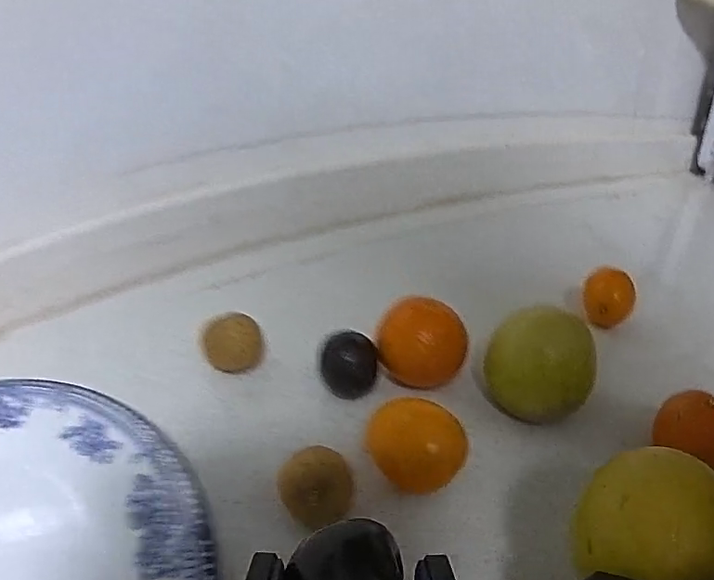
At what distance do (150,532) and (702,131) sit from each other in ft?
2.276

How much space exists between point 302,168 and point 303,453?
0.211 meters

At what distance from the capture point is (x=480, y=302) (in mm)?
308

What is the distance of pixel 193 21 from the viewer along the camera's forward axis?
0.275 m

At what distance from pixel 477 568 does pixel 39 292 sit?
10.26 inches

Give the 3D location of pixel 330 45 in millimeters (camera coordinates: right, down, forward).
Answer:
(-15, -150, 324)

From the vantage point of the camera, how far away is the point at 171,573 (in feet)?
0.500

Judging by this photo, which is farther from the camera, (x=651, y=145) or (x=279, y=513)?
(x=651, y=145)

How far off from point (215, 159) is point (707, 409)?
28.2cm

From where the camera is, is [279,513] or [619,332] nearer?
[279,513]

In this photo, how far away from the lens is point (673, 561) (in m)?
0.116

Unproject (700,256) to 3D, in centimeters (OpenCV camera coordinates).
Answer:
(26.9, -4.1, 39.5)

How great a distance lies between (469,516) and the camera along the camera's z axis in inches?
7.41

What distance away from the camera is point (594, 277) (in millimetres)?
293

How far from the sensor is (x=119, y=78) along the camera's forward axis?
26.8 cm

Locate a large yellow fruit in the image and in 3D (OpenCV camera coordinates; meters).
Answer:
(656, 521), at (0.078, 0.055, 0.123)

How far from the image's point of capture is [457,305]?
11.95 inches

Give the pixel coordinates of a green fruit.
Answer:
(538, 365)
